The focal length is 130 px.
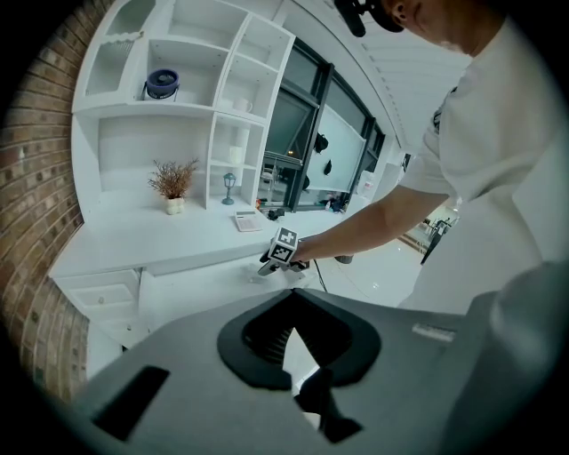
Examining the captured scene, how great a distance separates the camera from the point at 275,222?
159.8 cm

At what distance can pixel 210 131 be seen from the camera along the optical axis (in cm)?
53.2

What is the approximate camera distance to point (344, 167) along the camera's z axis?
2426 millimetres

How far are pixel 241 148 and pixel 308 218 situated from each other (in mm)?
1543

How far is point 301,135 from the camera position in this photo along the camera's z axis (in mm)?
1576

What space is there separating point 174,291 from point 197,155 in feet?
2.588

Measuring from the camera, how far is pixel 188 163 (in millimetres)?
699

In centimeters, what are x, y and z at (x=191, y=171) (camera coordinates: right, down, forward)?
(-45.9, -26.3, 54.2)

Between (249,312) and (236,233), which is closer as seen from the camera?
(249,312)

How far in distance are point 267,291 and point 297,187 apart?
158.5cm

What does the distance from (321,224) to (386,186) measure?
2.531m

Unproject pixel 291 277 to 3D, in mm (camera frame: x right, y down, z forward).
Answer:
(20, 232, 570)

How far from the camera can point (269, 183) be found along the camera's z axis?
1.755 m

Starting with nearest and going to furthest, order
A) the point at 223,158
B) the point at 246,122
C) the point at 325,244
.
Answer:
the point at 325,244 < the point at 246,122 < the point at 223,158

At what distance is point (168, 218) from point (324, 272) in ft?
5.182

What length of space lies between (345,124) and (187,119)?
235.4 centimetres

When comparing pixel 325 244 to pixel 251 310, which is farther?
pixel 325 244

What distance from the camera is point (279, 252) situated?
0.376m

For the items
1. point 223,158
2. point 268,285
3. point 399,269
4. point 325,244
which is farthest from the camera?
point 399,269

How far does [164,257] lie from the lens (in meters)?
0.339

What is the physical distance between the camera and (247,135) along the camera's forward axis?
2.677ft

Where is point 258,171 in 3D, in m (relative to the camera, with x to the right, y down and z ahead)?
(-0.170, -0.321, 0.760)

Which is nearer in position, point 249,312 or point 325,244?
point 249,312
